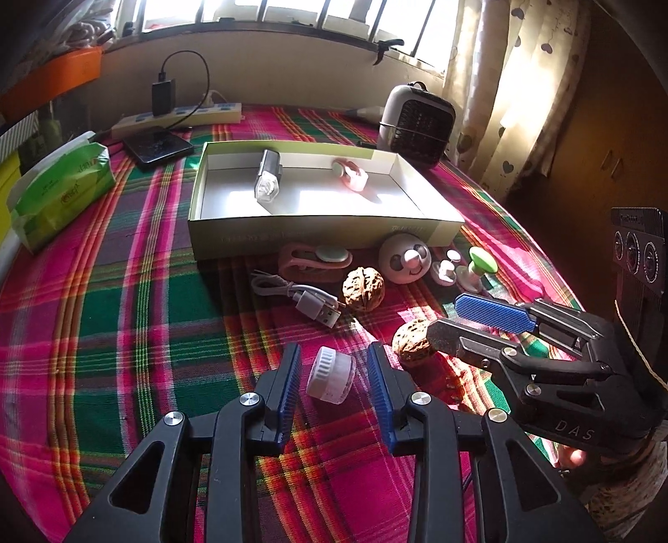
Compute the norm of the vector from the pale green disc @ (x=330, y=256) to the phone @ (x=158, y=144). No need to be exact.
12 in
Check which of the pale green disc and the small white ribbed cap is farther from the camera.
the pale green disc
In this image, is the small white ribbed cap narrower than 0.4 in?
nope
